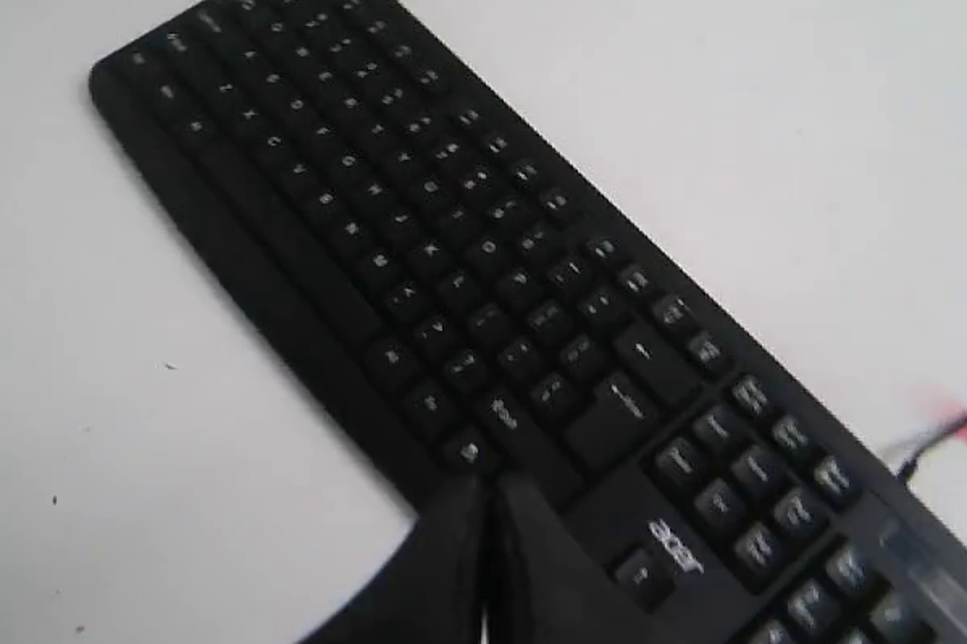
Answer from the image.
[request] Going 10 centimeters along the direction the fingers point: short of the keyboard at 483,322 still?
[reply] Yep.
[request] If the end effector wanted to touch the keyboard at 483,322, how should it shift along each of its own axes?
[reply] Right 0.3 centimeters, down 2.6 centimeters, forward 19.8 centimeters.
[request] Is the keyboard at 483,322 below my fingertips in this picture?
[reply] Nope.
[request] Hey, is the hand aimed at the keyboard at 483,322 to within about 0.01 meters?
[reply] Nope.
